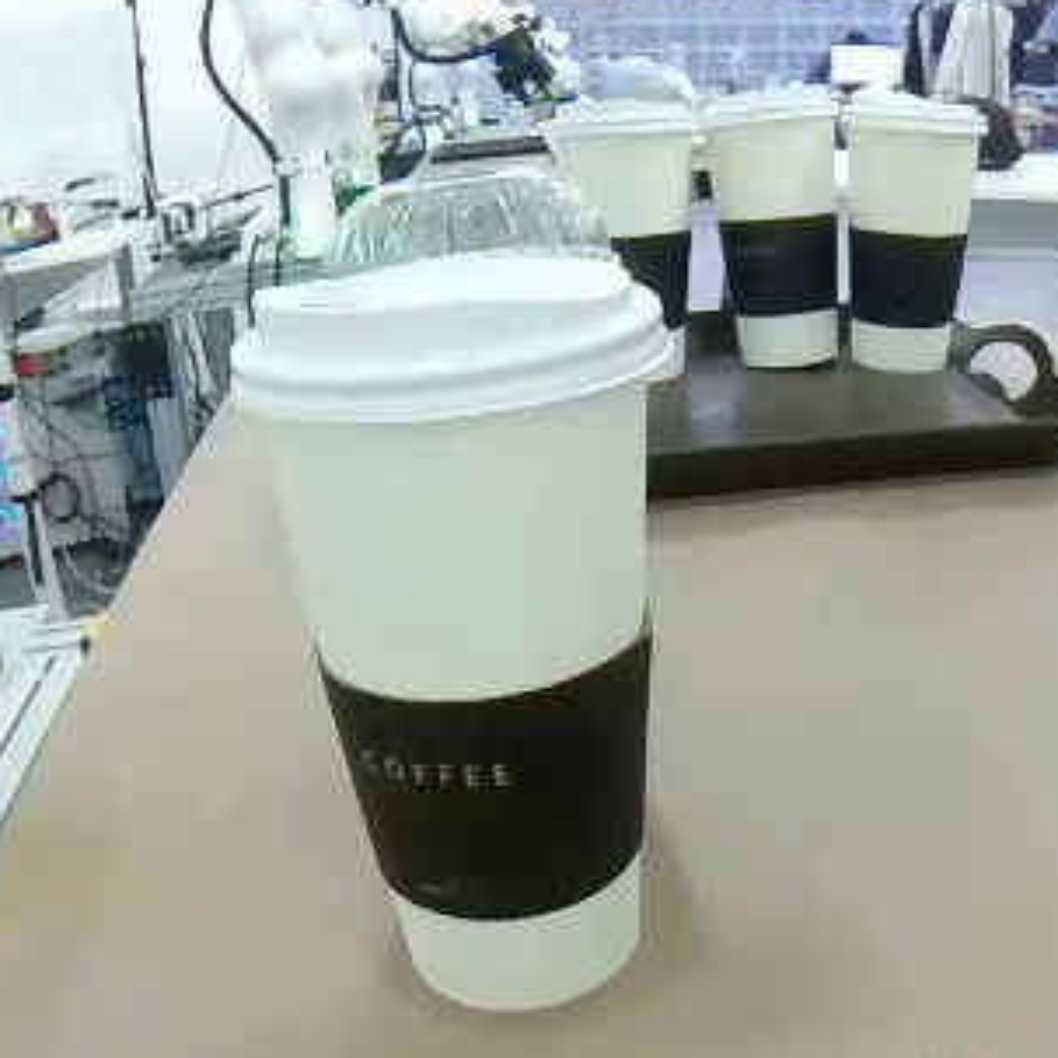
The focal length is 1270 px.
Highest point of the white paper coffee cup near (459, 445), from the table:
0.170 m
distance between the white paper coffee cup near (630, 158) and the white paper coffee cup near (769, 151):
0.082 m
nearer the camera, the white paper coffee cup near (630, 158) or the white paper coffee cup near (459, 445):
The white paper coffee cup near (459, 445)
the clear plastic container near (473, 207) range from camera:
0.332 m
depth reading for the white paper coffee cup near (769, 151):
0.692 m
